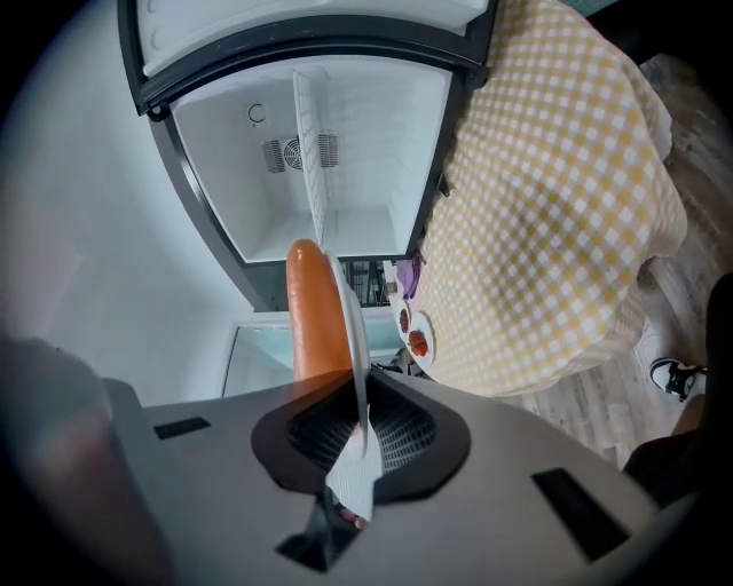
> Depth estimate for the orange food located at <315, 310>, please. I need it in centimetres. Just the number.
10.8
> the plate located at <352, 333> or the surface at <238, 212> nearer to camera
plate located at <352, 333>
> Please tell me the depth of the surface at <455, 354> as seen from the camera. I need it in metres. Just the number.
0.279
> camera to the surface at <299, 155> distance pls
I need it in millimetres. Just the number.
329
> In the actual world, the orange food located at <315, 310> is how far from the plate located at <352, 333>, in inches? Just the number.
1.1
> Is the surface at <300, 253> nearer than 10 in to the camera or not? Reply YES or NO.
YES
